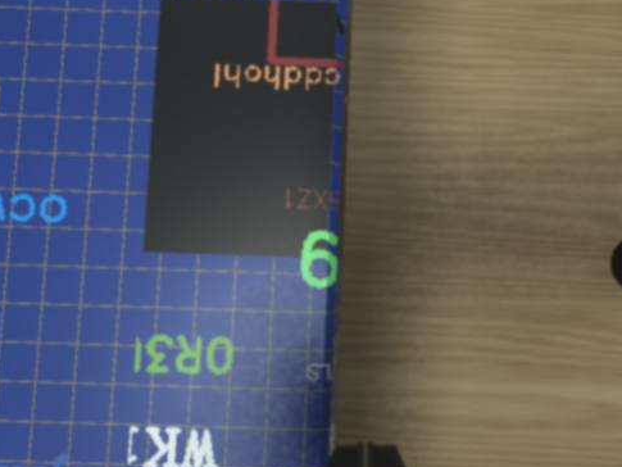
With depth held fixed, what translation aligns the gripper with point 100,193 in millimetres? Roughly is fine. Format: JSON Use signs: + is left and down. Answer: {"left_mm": 63, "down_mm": -40}
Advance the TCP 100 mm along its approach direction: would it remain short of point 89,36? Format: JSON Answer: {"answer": false}
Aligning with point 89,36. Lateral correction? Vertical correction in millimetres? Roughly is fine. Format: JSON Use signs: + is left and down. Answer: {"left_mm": 67, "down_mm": -77}
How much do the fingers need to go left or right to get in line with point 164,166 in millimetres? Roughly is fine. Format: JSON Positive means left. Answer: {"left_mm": 48}
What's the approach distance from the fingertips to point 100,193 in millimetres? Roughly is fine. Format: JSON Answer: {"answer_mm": 53}
